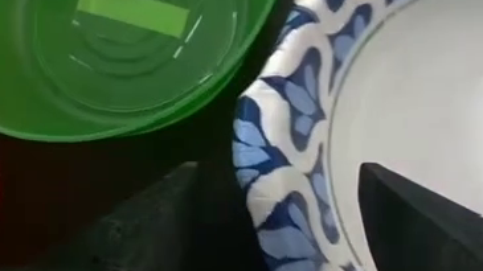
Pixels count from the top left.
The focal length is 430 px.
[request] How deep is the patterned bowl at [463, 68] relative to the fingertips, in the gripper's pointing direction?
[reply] Still 52 mm.
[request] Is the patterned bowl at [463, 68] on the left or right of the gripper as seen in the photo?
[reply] Right, judging by the image.
